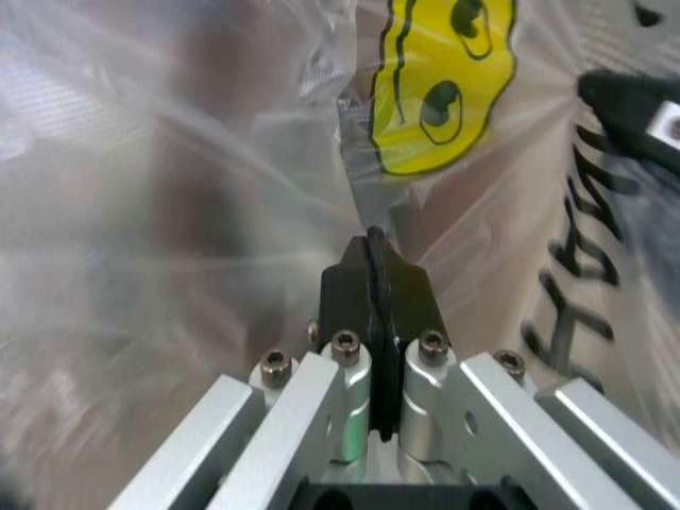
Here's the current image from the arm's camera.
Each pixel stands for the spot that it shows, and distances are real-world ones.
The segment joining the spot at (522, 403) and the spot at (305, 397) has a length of 43 mm.
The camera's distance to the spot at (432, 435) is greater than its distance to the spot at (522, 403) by 22 mm.
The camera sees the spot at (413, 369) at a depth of 85 mm.
